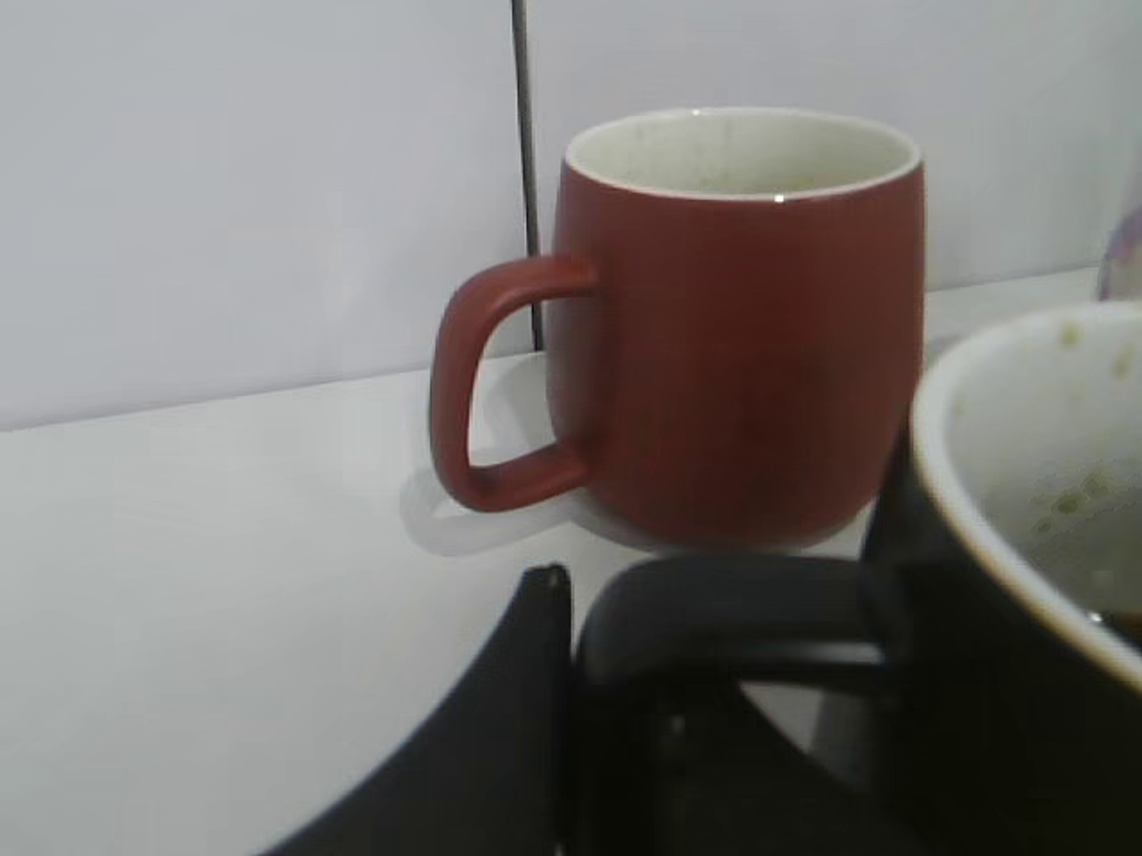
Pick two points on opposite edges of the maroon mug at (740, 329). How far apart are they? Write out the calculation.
Real size ≈ 10.7 cm
Edges: (439, 329), (923, 329)
Size in pixels = 923 - 439 = 484 px
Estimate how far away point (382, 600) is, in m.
0.19
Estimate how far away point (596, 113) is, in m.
0.27
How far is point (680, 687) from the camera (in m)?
0.09
